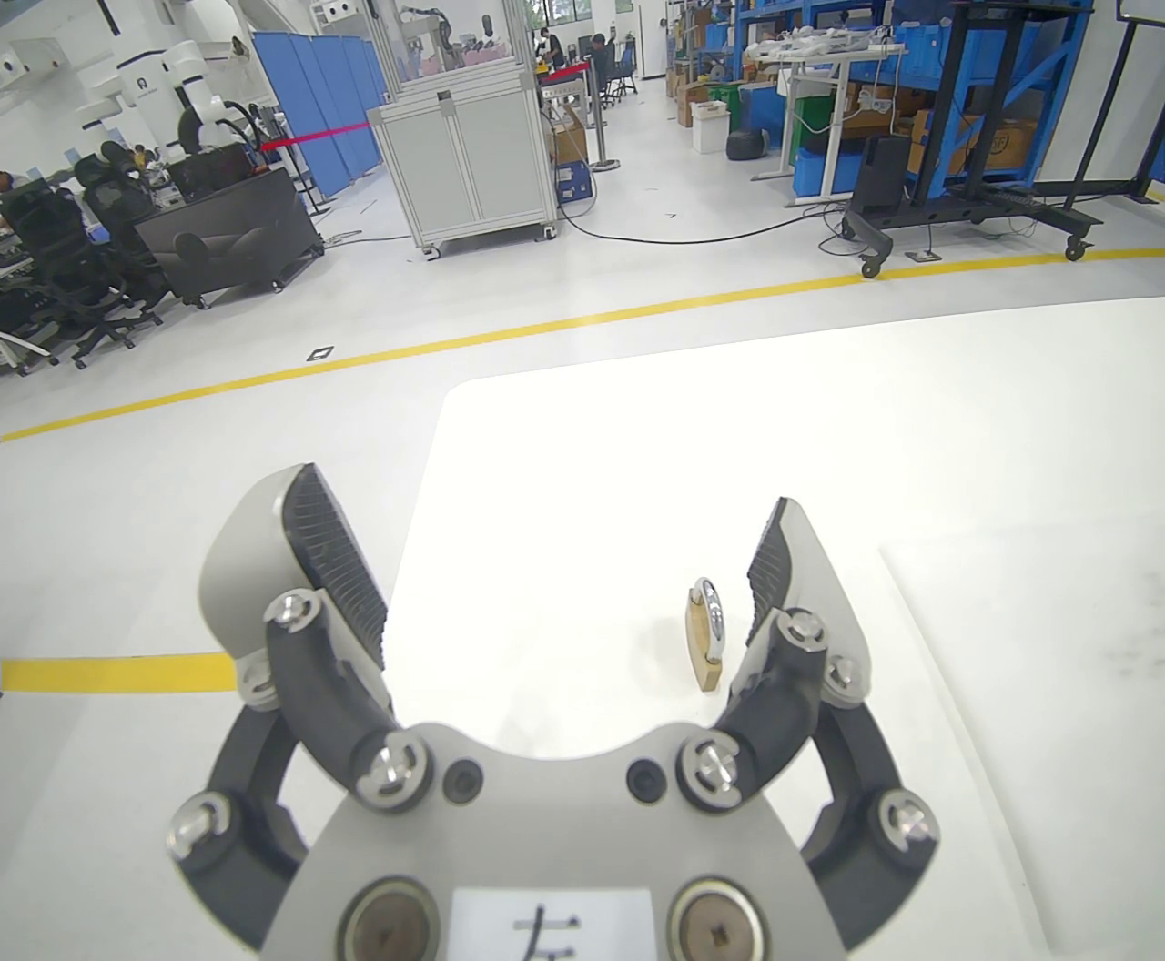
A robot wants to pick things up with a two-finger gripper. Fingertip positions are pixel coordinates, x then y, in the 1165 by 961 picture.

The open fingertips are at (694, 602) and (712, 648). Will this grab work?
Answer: No

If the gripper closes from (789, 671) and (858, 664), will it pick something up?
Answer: No

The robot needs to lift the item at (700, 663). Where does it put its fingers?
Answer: [[674, 639], [738, 632]]

